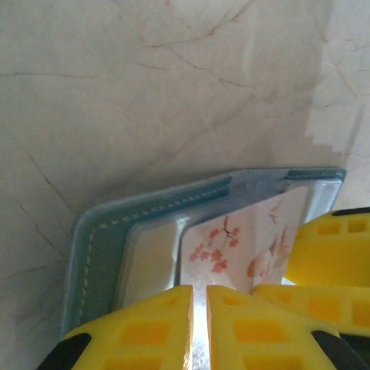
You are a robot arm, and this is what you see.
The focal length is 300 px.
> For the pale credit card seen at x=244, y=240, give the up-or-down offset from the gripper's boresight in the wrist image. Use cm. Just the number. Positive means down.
-0.9
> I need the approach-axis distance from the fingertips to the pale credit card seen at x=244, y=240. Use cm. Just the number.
1.9
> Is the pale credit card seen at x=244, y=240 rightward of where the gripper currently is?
yes
